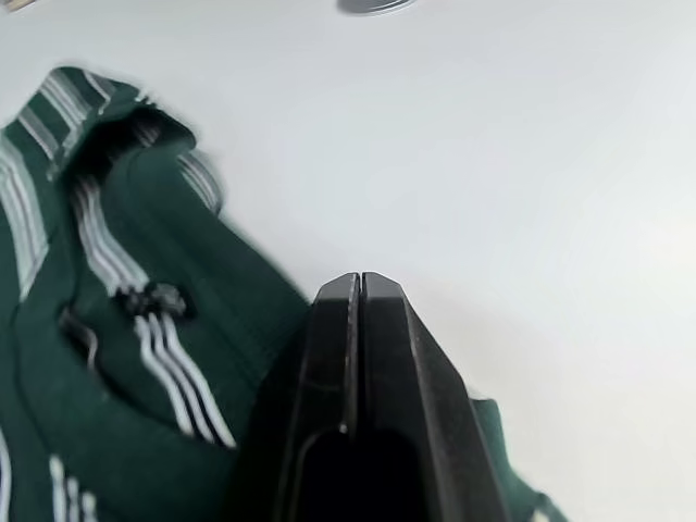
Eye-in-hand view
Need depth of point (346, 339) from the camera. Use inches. It's about 2.5 in away.
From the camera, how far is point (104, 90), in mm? Roughly 186 mm.
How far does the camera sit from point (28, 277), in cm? It's 15.1 cm away.
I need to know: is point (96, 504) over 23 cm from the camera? no
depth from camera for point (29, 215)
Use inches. 6.4 in, roughly.
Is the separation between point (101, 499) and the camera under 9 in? yes
